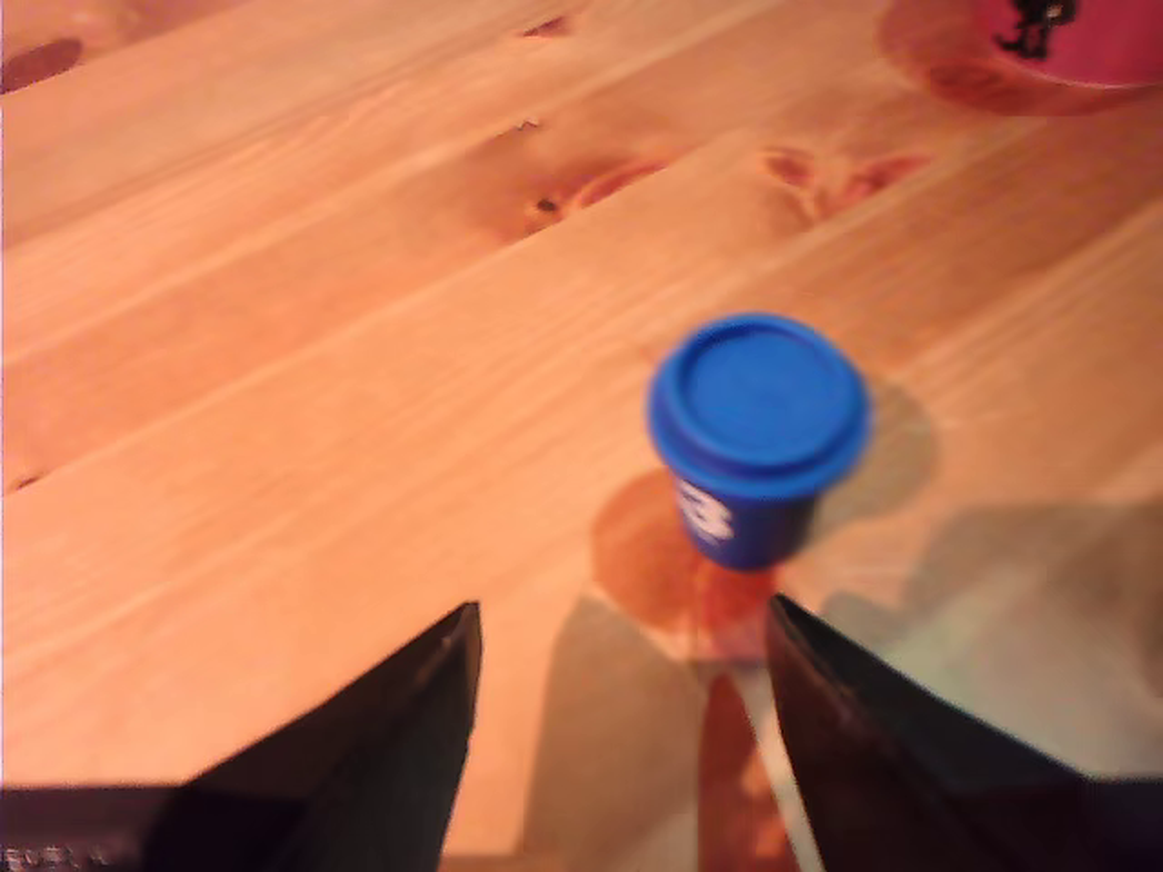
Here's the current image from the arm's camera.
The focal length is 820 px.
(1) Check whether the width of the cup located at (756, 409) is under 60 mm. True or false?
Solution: True
